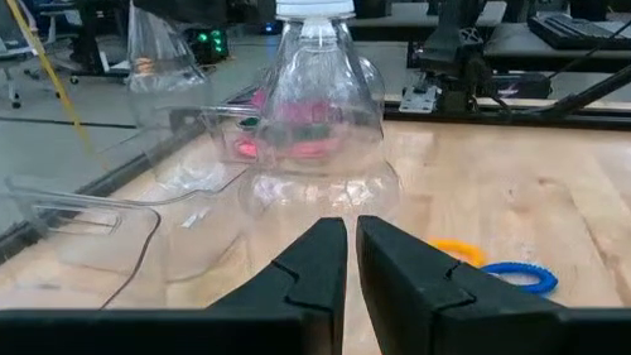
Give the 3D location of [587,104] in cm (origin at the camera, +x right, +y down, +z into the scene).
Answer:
(46.3, -12.5, 70.6)

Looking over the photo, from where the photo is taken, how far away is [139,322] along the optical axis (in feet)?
0.121

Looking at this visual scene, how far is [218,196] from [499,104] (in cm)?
53.6

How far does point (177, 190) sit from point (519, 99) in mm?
656

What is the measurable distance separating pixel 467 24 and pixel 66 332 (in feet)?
2.454

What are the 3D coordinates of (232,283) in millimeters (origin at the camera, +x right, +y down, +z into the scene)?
(-76, 96, 373)

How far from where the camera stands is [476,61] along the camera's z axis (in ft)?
2.249

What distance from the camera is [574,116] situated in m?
0.710

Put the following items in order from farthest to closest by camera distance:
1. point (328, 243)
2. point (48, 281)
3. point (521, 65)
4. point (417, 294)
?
point (521, 65) → point (48, 281) → point (328, 243) → point (417, 294)

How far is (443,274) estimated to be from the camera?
2.68 inches

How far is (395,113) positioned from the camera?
0.746m

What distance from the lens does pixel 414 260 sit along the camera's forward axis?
0.241 feet

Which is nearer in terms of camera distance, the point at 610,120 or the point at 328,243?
the point at 328,243

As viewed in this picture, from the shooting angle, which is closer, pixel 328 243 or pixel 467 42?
pixel 328 243

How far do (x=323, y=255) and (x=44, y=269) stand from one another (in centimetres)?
42.1

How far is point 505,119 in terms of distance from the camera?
2.356 feet

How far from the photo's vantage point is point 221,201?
0.495 metres

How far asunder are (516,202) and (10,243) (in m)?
0.567

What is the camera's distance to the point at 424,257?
0.247 feet

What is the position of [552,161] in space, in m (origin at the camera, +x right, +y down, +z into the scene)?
(0.336, -0.024, 0.592)

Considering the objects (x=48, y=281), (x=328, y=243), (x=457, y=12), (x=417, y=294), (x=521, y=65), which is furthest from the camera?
(x=521, y=65)

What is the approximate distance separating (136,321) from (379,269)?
0.053m

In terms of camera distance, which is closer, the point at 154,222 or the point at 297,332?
the point at 297,332
